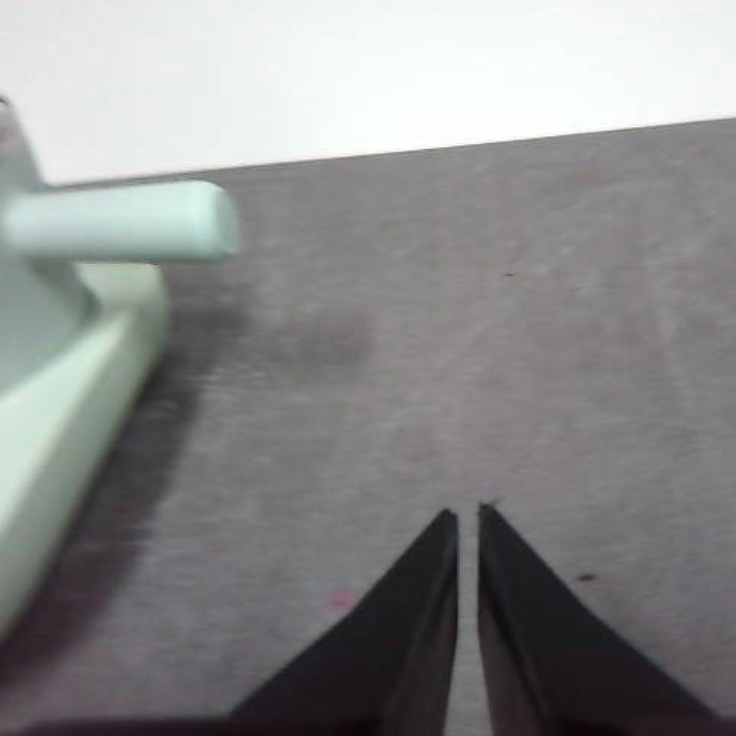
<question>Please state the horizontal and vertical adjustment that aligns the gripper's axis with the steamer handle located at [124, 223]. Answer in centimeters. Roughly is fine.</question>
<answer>13 cm to the left, 3 cm up</answer>
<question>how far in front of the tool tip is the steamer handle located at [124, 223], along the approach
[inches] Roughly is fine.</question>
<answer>6 in</answer>
